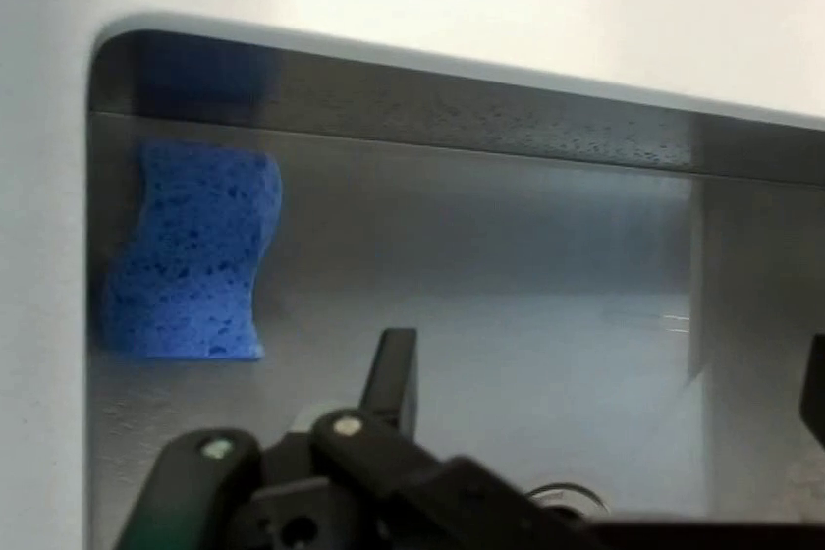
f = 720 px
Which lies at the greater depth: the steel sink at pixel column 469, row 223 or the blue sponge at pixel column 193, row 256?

The steel sink

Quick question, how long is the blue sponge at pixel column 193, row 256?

11.3 cm

